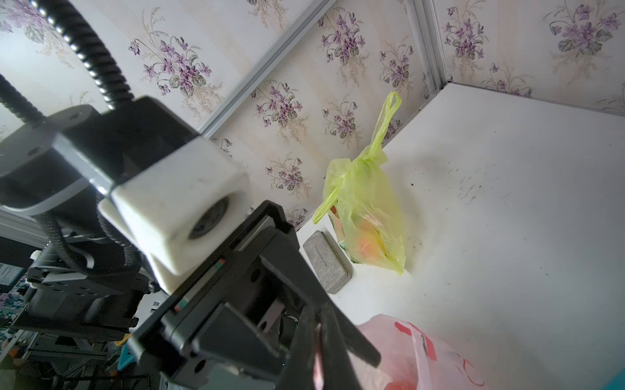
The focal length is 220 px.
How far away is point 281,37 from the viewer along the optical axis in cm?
49.0

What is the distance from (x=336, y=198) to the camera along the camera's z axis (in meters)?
0.468

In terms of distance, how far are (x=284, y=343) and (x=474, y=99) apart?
696mm

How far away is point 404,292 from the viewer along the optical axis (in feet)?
1.460

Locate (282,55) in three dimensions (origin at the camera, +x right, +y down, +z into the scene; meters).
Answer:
(-0.074, -0.294, 0.497)

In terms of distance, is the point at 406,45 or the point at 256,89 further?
the point at 406,45

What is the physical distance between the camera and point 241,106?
547 millimetres

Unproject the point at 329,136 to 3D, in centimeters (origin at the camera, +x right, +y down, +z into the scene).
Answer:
(4.7, -16.6, 68.2)

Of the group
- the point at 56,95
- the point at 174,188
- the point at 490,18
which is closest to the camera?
the point at 174,188

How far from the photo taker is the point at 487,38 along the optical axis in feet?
1.693

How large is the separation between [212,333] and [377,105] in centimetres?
71.3

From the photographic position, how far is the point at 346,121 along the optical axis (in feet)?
2.225

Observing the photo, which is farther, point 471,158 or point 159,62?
point 471,158

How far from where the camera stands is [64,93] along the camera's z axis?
1.369 ft

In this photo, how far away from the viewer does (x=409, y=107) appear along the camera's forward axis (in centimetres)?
73.9

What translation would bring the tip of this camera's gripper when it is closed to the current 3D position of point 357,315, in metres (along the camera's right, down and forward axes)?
(0.092, 0.196, 0.380)

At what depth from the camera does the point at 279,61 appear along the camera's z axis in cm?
49.9

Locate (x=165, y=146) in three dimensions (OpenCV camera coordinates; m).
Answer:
(-0.044, -0.013, 0.064)

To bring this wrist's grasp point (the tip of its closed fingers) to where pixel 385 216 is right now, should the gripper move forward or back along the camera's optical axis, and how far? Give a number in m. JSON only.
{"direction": "forward", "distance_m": 0.336}

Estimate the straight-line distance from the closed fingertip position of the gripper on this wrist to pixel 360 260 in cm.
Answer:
39.6

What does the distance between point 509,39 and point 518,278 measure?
0.472 m

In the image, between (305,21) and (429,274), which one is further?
(305,21)

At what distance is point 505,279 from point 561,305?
0.213 feet

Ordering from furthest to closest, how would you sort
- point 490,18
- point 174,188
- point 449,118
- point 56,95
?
point 449,118
point 490,18
point 56,95
point 174,188

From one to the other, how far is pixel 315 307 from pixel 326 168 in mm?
635

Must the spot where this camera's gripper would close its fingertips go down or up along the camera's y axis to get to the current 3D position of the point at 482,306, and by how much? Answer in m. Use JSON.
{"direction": "down", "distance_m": 0.125}

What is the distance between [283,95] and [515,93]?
1.917ft
